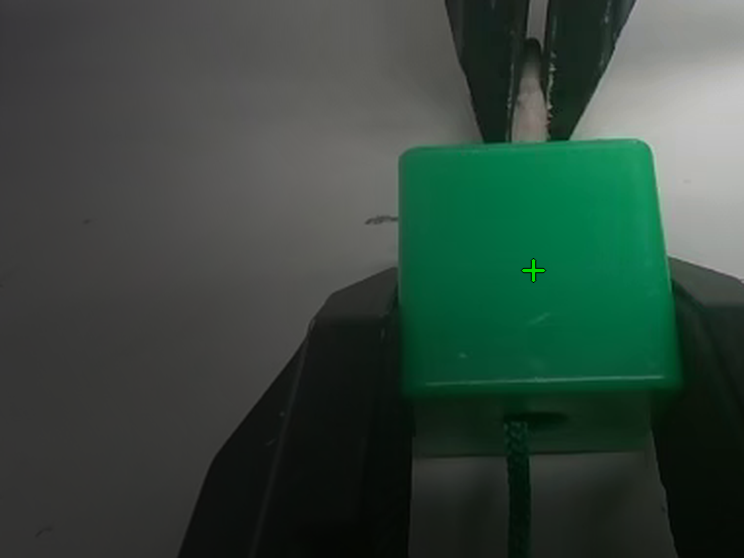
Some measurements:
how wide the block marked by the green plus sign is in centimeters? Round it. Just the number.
3
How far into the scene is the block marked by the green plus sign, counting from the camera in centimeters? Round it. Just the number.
8
